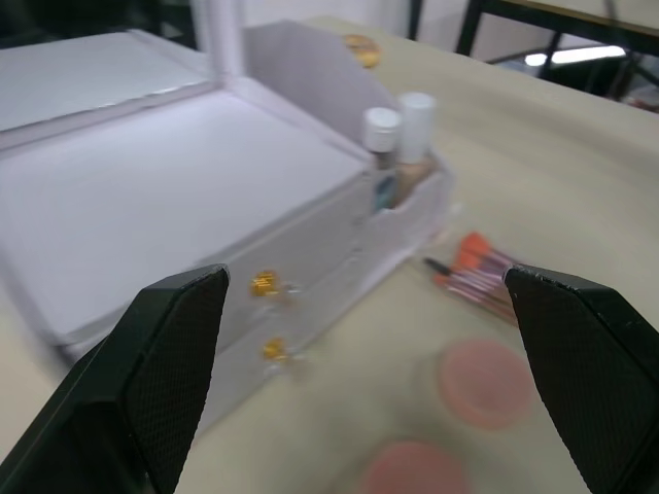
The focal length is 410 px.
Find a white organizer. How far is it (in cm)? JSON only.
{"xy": [243, 174], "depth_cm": 19.7}
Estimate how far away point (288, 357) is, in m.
0.25
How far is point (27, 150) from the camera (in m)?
0.20
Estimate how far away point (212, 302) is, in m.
0.09
